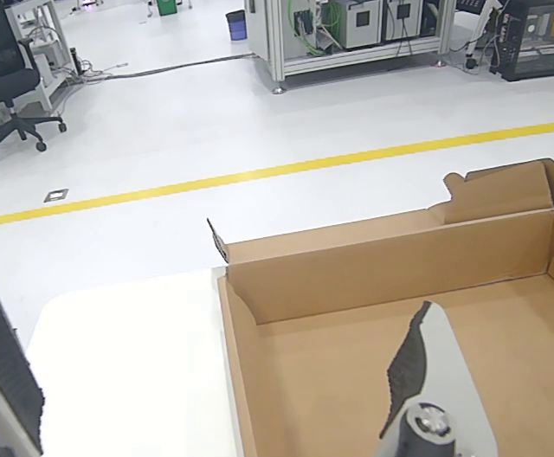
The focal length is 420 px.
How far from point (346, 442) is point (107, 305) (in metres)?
0.289

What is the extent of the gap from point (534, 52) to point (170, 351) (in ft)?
10.922

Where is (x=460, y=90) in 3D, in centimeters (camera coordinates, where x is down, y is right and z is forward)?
(-84.5, 112.0, 287.8)

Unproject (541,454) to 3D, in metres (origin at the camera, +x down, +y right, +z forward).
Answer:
(0.152, 0.179, 0.286)

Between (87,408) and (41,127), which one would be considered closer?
(87,408)

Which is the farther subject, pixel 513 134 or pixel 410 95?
pixel 410 95

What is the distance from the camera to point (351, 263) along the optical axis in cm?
40.5

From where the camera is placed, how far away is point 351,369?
35.3 cm

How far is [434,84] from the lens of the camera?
299.0 cm

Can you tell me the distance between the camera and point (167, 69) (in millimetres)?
3863

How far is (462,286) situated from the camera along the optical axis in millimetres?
429

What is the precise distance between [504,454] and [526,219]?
8.70 inches

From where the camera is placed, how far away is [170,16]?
5.522 meters

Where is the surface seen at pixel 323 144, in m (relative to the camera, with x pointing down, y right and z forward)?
(-0.449, 0.245, 2.409)

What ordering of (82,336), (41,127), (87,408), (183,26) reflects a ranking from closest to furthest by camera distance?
(87,408), (82,336), (41,127), (183,26)

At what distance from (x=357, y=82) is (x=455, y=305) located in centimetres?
291.2

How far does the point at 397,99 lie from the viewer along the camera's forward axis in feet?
9.263

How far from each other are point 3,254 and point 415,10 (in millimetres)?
3016

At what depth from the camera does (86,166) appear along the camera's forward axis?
2457 mm

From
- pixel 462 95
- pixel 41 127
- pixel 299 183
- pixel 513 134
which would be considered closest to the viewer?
pixel 299 183

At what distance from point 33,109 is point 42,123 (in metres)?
0.150

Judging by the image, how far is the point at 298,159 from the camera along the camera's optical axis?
2291 millimetres

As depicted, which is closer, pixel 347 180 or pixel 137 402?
pixel 137 402
